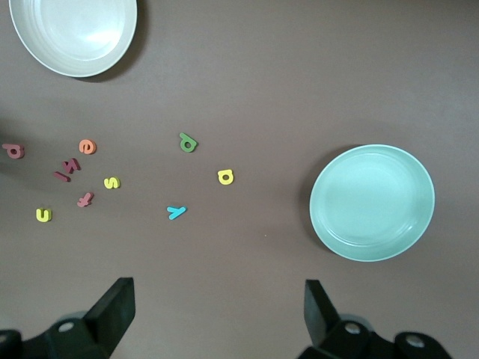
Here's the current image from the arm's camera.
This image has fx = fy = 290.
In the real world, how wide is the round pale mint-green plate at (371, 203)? 19.6 cm
